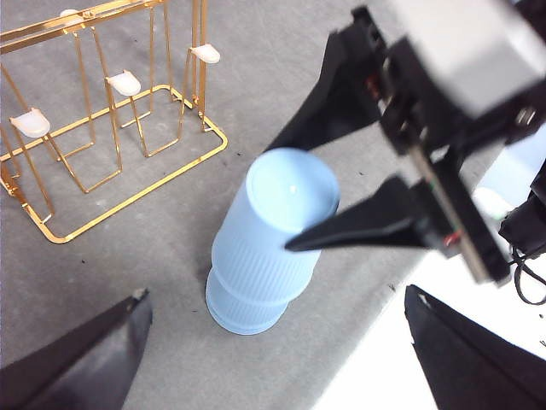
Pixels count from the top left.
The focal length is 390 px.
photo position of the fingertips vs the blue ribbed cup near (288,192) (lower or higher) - Lower
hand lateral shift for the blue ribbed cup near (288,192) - Right: 0.4 cm
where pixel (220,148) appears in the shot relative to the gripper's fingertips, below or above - Above
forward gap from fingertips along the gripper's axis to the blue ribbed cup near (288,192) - 11.1 cm
